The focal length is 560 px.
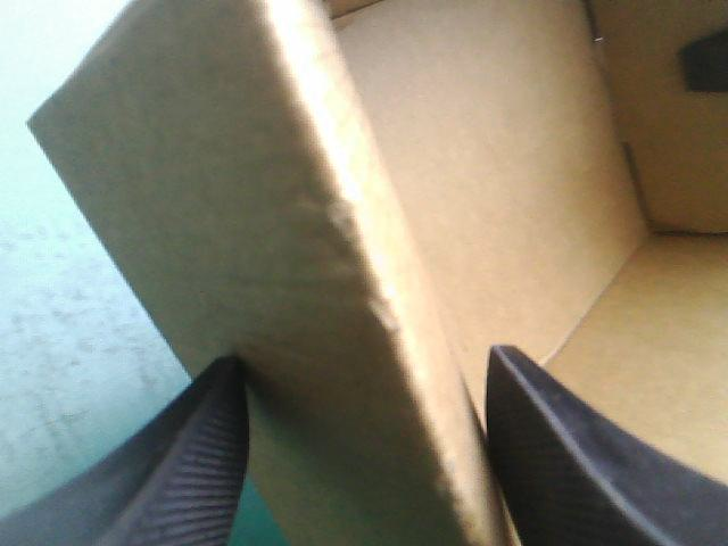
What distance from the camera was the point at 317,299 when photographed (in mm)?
93

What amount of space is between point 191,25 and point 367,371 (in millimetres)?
60

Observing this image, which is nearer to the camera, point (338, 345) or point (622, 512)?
point (622, 512)

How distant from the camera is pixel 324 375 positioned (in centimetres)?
10.3

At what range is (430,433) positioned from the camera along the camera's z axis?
93 mm

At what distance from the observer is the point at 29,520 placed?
0.212 ft

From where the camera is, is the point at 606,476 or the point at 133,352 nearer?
the point at 606,476

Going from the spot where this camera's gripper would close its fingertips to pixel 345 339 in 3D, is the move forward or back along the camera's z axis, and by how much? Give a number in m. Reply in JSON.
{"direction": "back", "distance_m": 0.026}

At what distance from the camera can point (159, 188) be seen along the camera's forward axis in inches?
4.27

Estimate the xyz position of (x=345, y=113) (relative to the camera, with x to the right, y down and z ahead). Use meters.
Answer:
(-0.002, -0.020, 0.084)

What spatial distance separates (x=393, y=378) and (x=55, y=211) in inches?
12.18

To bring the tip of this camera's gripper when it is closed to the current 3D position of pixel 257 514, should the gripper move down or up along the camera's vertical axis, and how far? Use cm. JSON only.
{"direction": "down", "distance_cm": 11.0}

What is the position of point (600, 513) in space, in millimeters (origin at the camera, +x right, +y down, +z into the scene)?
(28, 32, 67)

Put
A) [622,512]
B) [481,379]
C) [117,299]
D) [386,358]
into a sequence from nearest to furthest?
[622,512] < [386,358] < [481,379] < [117,299]

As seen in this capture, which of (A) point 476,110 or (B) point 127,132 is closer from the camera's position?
(B) point 127,132

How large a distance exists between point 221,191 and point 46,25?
0.393 meters

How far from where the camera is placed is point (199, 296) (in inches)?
4.71

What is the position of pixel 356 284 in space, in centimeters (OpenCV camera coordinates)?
(0.0, 0.6, 8.6)

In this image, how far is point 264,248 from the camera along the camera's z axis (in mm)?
96

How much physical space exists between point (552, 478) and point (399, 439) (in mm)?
25

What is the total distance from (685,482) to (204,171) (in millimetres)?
83

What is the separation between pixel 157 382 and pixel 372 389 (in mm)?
252

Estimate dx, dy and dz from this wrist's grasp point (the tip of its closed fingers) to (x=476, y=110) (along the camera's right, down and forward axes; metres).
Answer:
(0.048, -0.088, 0.119)

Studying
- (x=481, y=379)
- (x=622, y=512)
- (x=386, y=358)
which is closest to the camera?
(x=622, y=512)

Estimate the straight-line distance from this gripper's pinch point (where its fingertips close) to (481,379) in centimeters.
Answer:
12.6

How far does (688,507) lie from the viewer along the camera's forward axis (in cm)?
6.3

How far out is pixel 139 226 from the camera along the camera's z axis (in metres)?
0.122
